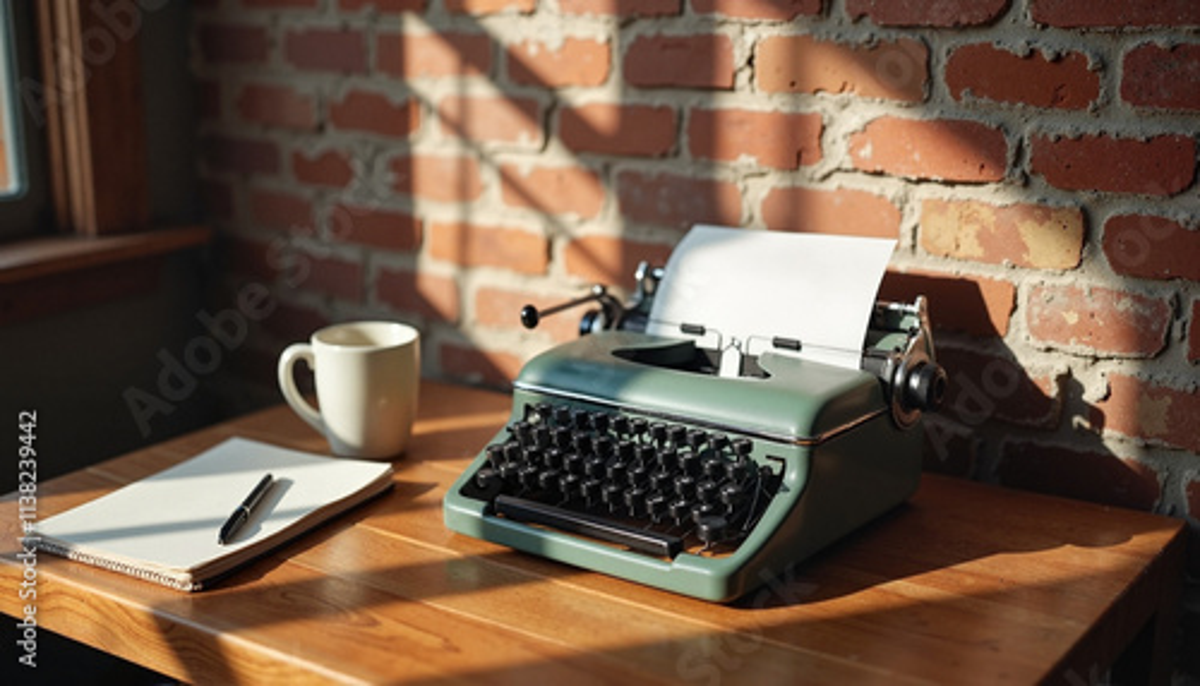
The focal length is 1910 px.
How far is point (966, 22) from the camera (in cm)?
145.1
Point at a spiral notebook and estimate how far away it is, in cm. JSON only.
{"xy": [200, 509], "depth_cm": 140.3}
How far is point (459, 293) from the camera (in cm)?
178.0
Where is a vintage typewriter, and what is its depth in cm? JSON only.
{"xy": [699, 444], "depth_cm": 134.0}
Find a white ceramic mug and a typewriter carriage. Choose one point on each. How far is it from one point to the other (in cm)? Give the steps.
White ceramic mug: pixel (358, 387), depth ≈ 152.2 cm
Typewriter carriage: pixel (882, 344), depth ≈ 142.5 cm
Difference across the image ≈ 40.4 cm
Depth difference = 152.2 − 142.5 = 9.7 cm
Distance = √(difference across the image² + depth difference²) = √(40.4² + 9.7²) = 41.5 cm
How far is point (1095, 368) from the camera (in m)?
1.459
